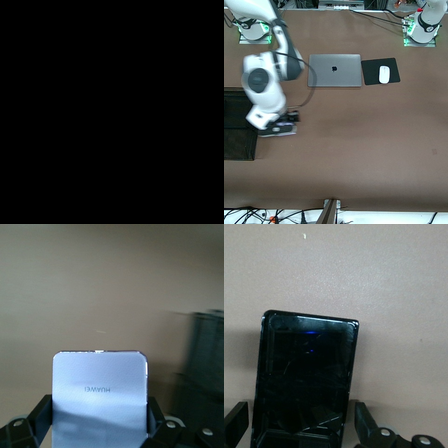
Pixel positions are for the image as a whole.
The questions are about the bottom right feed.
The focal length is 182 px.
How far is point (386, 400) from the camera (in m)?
0.148
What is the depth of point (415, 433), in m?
0.151
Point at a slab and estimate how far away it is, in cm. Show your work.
Location: (307, 369)
Edge pixels: (256, 378), (350, 387)
Size in the image = √((350 - 256)² + (387 - 378)²) = 94 px
Real size ≈ 7.0 cm
Distance from the camera = focal length × real size / size in the image = 182 × 7.0 / 94 = 13.6 cm
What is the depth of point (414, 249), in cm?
13.3
